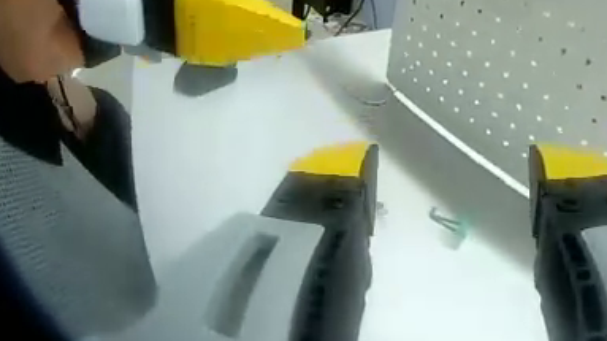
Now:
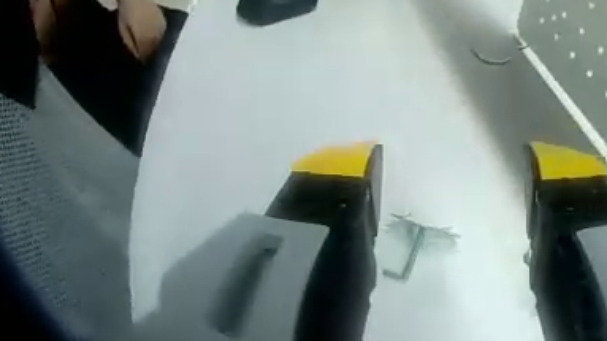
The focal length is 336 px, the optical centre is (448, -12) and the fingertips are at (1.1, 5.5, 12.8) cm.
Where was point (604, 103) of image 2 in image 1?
[456, 117]
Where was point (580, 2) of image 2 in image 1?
[427, 53]
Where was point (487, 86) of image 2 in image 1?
[373, 120]
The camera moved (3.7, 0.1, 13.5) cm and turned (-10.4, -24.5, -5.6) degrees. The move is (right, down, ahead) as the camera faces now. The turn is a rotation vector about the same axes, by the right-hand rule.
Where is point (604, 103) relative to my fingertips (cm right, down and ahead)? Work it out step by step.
Match in image 1: (456, 117)
Lens distortion: too large to triangulate
Estimated depth ~ 23.8 cm
Right of the camera ~ 12.6 cm
Down from the camera ~ 9.3 cm
Offset = (right, down, depth) - fingertips = (12.6, 9.3, 23.8) - (1.1, 5.5, 12.8) = (11.5, 3.8, 11.0) cm
Between the fingers? no
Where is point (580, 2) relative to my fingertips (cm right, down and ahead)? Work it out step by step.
Match in image 1: (427, 53)
Lens distortion: small
With the camera's turn undone = (427, 53) rotated by (10.4, 24.5, 5.6) degrees = (572, -3)
Parallax in x = 572 - 580 = -8 px, too small to triangulate
Estimated depth ~ 26.3 cm
Right of the camera ~ 11.0 cm
Down from the camera ~ 1.2 cm
Offset = (right, down, depth) - fingertips = (11.0, 1.2, 26.3) - (1.1, 5.5, 12.8) = (9.9, -4.3, 13.5) cm
Between the fingers? no
